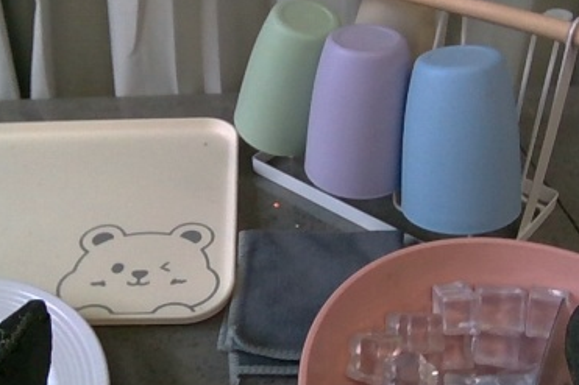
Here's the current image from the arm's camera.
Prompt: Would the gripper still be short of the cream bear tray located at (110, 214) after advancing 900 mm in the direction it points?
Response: no

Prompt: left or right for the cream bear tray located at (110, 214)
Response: left

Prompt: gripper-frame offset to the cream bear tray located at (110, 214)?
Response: 130 mm left, 208 mm down, 350 mm forward

